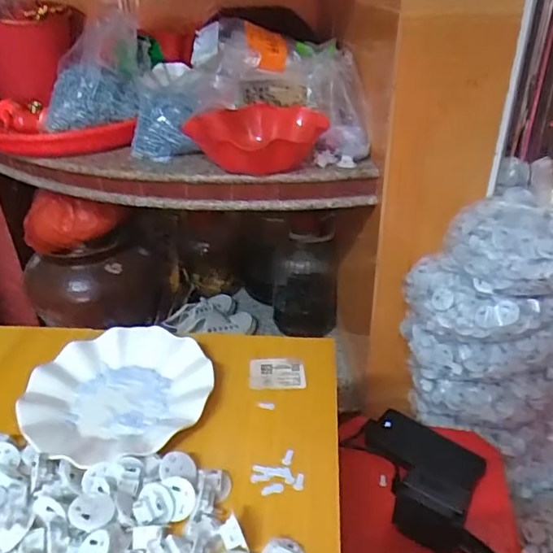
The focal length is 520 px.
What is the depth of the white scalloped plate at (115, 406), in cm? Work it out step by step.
Edge pixels: (15, 414), (214, 370)
Physical size ≈ 20.8 cm
Size in pixels = sqrt((214 - 15)^2 + (414 - 370)^2) = 204 px
Depth = focal length * physical size / size in pixels = 520 * 20.8 / 204 = 53.0 cm
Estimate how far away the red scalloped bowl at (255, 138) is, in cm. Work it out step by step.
Edge pixels: (182, 129), (327, 129)
Physical size ≈ 24.8 cm
Size in pixels = 327 - 182 = 145 px
Depth = focal length * physical size / size in pixels = 520 * 24.8 / 145 = 88.9 cm
